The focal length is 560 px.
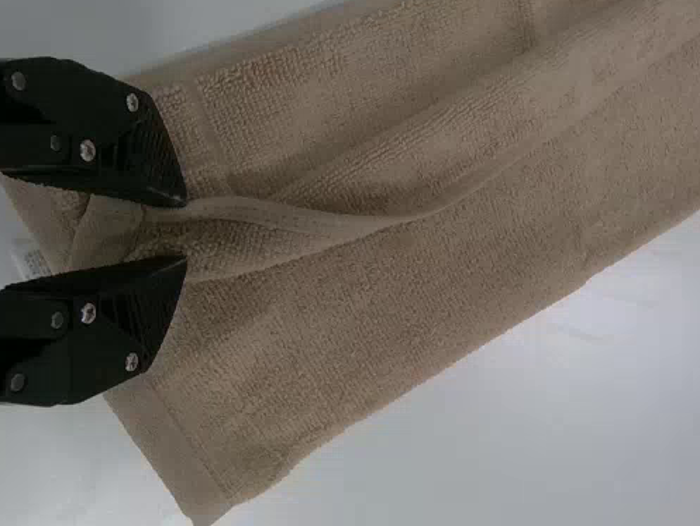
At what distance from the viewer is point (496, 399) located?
0.985ft

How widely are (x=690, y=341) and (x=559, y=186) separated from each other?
6.54 inches

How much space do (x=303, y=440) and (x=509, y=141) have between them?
0.16m

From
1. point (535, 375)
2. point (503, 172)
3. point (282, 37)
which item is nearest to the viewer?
point (282, 37)

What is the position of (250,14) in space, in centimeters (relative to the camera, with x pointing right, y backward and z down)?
(-3.8, -20.4, -9.4)

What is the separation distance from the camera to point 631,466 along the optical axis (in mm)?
361

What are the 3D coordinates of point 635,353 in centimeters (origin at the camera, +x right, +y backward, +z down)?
(17.2, -33.0, 5.4)

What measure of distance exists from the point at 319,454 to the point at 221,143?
152 millimetres

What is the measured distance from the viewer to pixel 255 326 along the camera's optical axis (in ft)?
0.76

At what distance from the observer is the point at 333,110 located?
21.9 centimetres

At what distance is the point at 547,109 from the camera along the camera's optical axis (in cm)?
24.2

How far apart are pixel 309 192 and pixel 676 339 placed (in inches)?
10.32

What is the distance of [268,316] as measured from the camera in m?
0.23

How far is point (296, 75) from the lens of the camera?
0.690 feet

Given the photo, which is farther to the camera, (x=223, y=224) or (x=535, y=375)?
(x=535, y=375)

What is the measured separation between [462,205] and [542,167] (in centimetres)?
4.6

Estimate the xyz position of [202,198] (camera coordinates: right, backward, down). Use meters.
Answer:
(-0.056, -0.212, -0.025)

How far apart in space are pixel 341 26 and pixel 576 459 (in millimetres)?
285

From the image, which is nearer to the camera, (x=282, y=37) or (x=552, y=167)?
(x=282, y=37)

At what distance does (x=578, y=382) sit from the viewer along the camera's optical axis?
319 millimetres

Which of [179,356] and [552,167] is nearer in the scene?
[179,356]

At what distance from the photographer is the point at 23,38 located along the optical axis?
7.09 inches

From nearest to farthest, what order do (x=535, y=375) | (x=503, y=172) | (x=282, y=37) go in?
(x=282, y=37)
(x=503, y=172)
(x=535, y=375)
